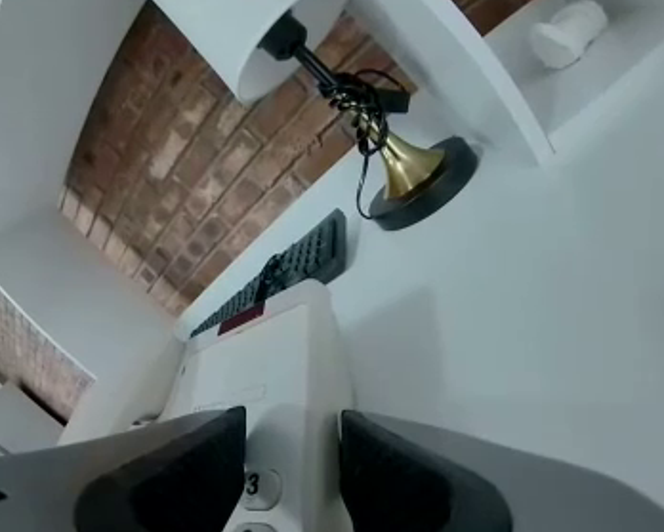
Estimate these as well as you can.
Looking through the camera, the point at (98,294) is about 0.527 meters away.
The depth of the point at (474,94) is 0.219 meters.
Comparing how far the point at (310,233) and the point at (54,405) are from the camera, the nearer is the point at (310,233).
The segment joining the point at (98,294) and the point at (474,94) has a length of 0.742 meters.
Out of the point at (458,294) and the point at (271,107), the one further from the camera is the point at (271,107).
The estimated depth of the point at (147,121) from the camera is 0.489 meters.
